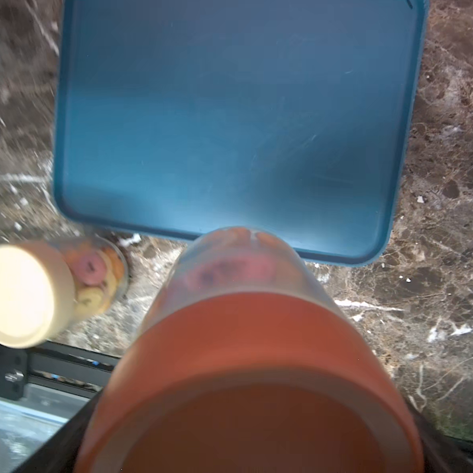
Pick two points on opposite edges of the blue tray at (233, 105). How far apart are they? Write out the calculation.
Real size ≈ 38.5 cm
Edge pixels: (57, 102), (407, 131)
Size in the image = √((407 - 57)² + (131 - 102)²) = 351 px
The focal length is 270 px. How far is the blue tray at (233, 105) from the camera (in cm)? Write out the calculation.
Depth = focal length · real size / size in the image = 270 · 38.5 / 351 = 29.6 cm
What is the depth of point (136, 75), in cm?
29.9
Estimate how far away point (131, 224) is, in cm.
31.3
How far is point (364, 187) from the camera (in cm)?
27.4
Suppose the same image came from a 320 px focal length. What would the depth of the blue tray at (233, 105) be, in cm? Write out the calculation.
Depth = focal length · real size / size in the image = 320 · 38.5 / 351 = 35.1 cm
